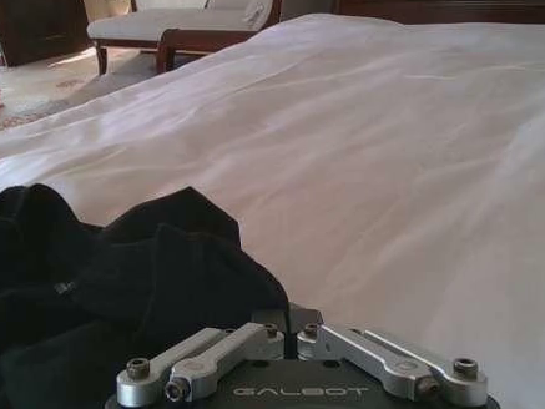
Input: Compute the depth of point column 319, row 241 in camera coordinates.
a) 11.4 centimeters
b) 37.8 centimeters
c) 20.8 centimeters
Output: b
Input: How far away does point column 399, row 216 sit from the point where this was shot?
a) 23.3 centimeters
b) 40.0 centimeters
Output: b
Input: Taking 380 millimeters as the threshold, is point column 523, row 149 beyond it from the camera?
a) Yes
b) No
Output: a
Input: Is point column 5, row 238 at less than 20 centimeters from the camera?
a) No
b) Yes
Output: a
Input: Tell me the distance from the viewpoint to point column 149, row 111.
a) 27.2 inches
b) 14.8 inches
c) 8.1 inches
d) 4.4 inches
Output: a
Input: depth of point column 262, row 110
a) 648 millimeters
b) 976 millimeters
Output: a
